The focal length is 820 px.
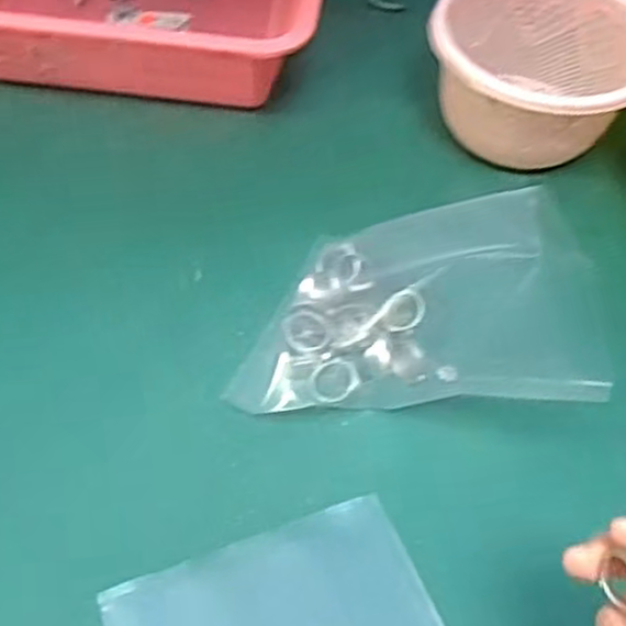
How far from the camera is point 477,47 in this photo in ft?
2.03

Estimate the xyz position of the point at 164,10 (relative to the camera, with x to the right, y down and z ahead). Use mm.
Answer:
(-127, -259, 683)

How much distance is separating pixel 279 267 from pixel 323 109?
175 mm

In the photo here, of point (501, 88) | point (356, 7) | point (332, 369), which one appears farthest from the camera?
point (356, 7)

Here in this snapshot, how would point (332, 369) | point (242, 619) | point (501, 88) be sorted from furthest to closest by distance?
1. point (501, 88)
2. point (332, 369)
3. point (242, 619)

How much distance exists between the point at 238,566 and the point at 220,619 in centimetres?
2.8

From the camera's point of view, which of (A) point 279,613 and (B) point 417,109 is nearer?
(A) point 279,613

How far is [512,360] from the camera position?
499 millimetres

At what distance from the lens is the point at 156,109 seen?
0.63 metres

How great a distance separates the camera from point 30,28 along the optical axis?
0.55m

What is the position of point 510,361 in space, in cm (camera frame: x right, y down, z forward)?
(11.6, 2.8, 49.9)

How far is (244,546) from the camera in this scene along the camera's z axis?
42.4 cm

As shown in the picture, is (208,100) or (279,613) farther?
(208,100)

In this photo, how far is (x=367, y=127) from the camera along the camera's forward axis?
2.078 feet

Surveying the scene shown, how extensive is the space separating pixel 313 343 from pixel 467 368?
9.2 centimetres

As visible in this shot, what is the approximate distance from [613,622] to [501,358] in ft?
0.73

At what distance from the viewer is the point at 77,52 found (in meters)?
0.62

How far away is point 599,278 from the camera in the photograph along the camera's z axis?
0.54 metres

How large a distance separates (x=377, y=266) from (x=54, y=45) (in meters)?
0.32

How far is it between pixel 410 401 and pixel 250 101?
0.28 metres

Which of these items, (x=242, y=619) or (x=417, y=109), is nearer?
(x=242, y=619)

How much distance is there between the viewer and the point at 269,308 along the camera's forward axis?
0.51 metres

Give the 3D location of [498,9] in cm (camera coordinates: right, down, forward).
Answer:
(13.6, -22.4, 60.7)
